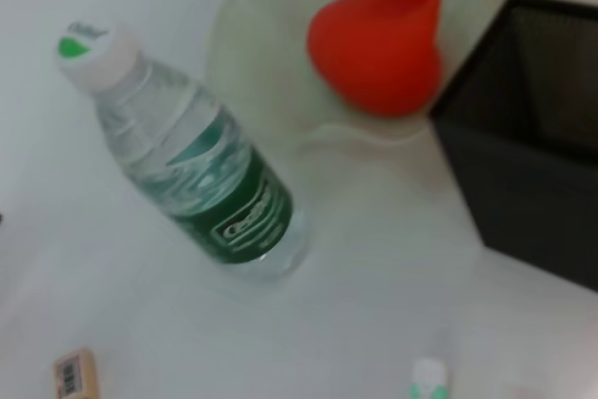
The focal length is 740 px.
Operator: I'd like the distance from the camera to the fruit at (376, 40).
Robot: Looks like 40.7 cm.
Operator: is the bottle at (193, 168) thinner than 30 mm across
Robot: no
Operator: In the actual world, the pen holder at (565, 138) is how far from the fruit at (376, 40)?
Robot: Estimated: 11.2 cm.
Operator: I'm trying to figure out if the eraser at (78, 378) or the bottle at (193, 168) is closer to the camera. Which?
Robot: The bottle is nearer.
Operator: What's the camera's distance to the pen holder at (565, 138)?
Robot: About 37.1 cm from the camera.
